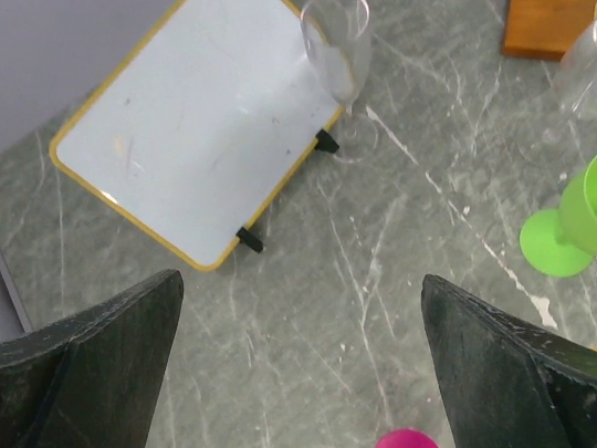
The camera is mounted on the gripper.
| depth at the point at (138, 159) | 0.456 m |
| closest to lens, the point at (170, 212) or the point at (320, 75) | the point at (320, 75) |
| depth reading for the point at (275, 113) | 0.495 m |
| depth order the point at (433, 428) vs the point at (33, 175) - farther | the point at (33, 175) |
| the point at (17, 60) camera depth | 0.534 m |
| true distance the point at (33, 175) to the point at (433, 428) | 0.600 m |
